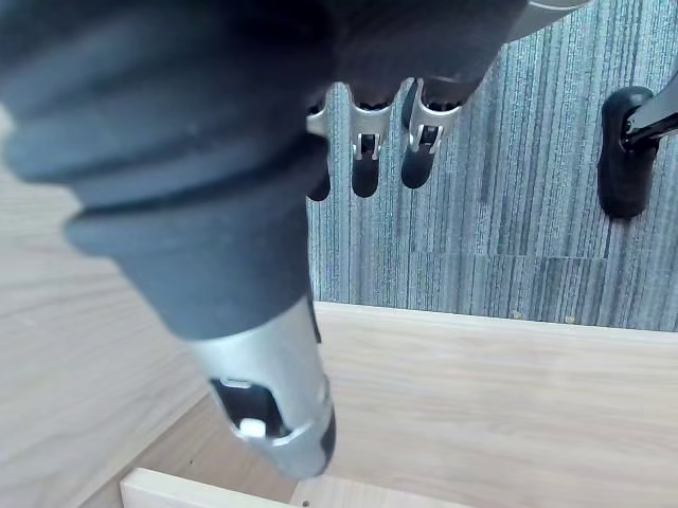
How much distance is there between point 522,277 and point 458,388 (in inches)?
8.69

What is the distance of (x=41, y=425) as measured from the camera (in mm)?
202

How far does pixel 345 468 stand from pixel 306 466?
0.667 m

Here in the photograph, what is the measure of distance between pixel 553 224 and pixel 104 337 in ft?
2.027

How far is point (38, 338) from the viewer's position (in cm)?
20.6

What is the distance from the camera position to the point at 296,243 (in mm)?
56

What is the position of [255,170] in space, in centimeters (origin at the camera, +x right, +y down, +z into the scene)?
(-1.0, -1.4, 4.5)

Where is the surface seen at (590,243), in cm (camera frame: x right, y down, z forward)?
(42.3, -3.7, 51.1)

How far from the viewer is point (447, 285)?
585mm

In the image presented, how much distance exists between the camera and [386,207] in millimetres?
586

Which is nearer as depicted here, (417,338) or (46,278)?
(46,278)

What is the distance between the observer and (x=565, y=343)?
19.41 inches

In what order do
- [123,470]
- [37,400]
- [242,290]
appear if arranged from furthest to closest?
1. [123,470]
2. [37,400]
3. [242,290]

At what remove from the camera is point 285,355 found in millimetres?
60

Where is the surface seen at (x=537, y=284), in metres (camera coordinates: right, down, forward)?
(0.357, 0.029, 0.543)

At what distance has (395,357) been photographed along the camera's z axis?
0.568m

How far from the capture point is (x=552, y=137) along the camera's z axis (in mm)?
498

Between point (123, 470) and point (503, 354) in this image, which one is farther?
point (503, 354)

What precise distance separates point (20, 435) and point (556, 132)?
0.696 meters

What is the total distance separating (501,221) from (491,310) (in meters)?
0.158

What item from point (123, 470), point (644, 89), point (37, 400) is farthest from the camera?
point (644, 89)

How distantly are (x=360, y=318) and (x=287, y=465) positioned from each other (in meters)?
0.518

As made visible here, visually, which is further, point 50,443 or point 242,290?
point 50,443
